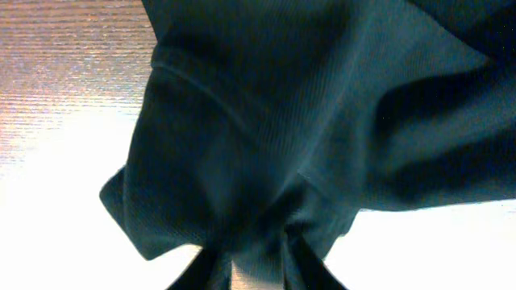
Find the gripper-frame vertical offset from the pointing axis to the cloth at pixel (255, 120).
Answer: Up: 3.1 centimetres
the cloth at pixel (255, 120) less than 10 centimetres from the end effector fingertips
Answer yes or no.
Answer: Yes
